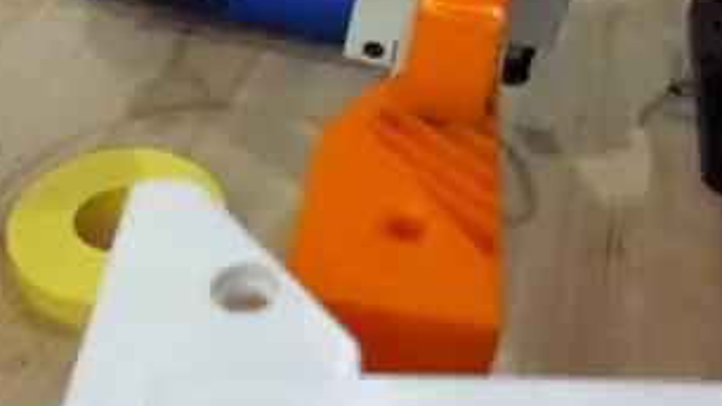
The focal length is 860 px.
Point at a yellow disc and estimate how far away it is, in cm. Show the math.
Position in the image: (64, 213)
Opposite edges: (19, 288), (170, 156)
Apparent size = √((170 - 19)² + (288 - 156)²) = 201 px
Physical size ≈ 8.5 cm
Distance from the camera = focal length × physical size / apparent size = 860 × 8.5 / 201 = 36.4 cm
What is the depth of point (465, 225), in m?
0.161
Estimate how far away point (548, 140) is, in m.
0.448
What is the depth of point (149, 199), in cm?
14.6
